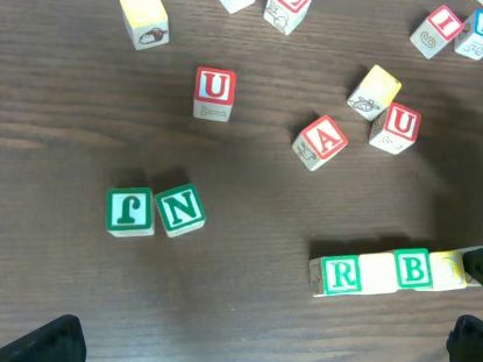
**Does nudging the yellow block located at 381,83 on its left side, as the camera sees it, move it closer or farther, relative to the green cube located at 129,214?**
farther

**Would it be wrong to deny that the green cube located at 129,214 is to the right of the yellow block located at 381,83, from the camera's perspective?**
no

